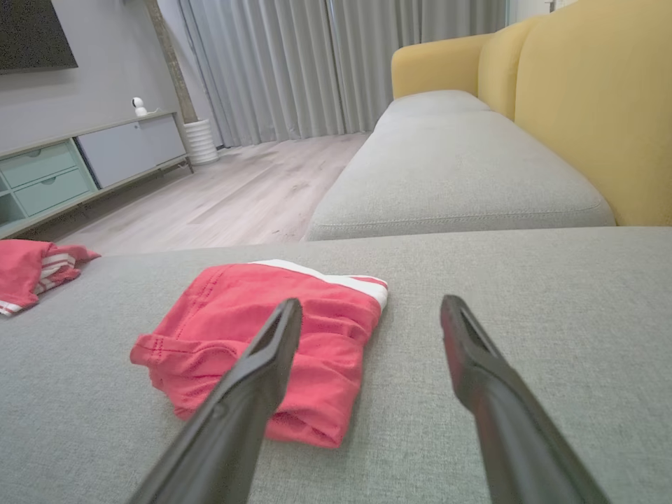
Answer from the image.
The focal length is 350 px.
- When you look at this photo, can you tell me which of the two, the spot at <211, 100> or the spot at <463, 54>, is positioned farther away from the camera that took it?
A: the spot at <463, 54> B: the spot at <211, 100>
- B
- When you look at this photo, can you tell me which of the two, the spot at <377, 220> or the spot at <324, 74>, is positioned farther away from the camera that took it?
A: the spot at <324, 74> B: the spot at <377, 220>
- A
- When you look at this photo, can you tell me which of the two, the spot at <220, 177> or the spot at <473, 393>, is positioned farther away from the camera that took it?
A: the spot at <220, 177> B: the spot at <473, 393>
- A
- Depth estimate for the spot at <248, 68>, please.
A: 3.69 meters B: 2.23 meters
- A
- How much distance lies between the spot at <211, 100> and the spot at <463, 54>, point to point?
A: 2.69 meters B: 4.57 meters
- A
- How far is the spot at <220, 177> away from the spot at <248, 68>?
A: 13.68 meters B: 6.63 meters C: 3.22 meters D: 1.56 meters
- D
